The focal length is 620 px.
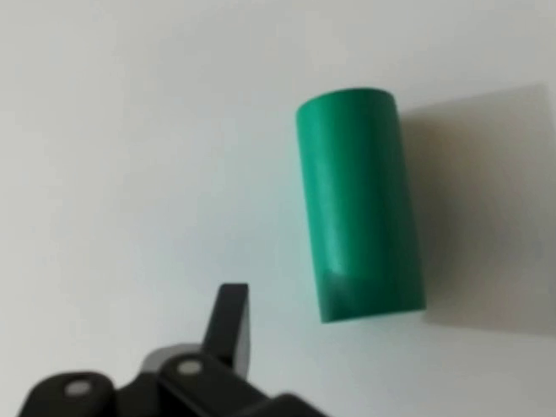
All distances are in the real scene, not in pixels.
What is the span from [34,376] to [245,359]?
0.299ft

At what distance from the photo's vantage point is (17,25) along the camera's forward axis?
220 mm

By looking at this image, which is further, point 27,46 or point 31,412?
point 27,46

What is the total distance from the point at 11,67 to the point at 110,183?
56 millimetres

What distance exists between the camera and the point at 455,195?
7.22 inches

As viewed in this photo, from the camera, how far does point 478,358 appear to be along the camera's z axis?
17.5cm

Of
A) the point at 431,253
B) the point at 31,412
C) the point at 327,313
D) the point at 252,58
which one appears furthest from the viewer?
the point at 252,58

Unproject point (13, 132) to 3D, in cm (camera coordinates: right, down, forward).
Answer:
(-8.9, -2.5, 21.4)

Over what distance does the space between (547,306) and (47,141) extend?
0.166 metres

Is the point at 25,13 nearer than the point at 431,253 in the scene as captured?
No

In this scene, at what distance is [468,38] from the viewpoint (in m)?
0.191

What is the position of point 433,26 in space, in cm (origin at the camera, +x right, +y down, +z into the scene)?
(4.8, -5.6, 19.3)

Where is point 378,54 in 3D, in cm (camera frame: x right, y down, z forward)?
(3.1, -4.8, 19.5)

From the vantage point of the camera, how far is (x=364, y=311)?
15.3 cm

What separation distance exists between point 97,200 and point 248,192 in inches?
1.99

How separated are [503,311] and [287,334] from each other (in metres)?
0.064

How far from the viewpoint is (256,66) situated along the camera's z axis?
0.201m

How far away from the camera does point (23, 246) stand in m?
0.207

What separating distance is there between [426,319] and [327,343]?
30mm

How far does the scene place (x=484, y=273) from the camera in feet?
0.585

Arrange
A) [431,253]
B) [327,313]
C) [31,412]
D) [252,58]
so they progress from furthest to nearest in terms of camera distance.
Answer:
[252,58] > [431,253] > [327,313] > [31,412]

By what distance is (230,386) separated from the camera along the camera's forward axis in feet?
0.358

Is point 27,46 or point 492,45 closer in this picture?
point 492,45
